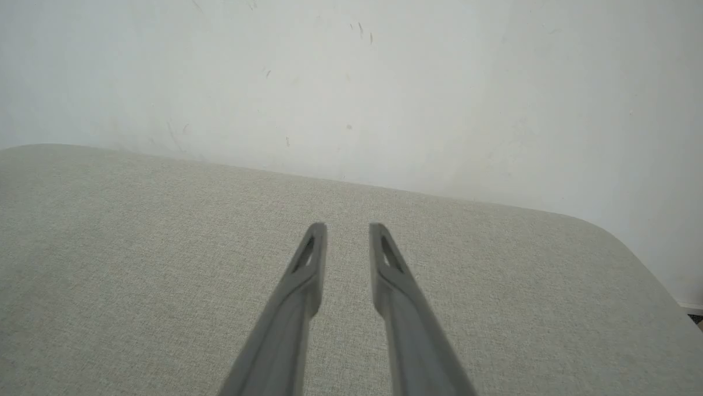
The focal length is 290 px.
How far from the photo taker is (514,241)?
35.9cm

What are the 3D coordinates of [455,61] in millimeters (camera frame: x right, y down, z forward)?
(164, -214, 448)

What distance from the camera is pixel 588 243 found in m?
0.384

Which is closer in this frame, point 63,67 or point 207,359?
point 207,359

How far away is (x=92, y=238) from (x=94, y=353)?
13.9 centimetres

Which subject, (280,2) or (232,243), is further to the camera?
(280,2)

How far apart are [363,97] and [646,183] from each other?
540 mm

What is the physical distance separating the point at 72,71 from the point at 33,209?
1.376 feet

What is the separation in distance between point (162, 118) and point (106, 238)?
0.400m

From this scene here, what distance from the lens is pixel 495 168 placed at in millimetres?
542

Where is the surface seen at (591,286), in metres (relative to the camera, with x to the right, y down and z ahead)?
(0.261, 0.096, 0.307)

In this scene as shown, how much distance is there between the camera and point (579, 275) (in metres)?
0.319

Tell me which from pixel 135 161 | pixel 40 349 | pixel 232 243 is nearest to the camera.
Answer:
pixel 40 349

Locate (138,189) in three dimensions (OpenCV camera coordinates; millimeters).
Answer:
(-283, -11, 373)

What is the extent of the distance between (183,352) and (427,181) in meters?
0.486

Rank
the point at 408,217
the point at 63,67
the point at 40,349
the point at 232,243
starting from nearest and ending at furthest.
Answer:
the point at 40,349 → the point at 232,243 → the point at 408,217 → the point at 63,67

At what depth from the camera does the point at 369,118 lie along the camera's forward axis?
0.525 m

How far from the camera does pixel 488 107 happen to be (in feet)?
1.575

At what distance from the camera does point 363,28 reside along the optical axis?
1.451ft

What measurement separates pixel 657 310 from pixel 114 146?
99.1cm

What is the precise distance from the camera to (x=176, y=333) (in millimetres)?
217

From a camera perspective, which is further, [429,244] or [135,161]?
[135,161]

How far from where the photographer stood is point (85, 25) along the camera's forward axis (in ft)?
1.652
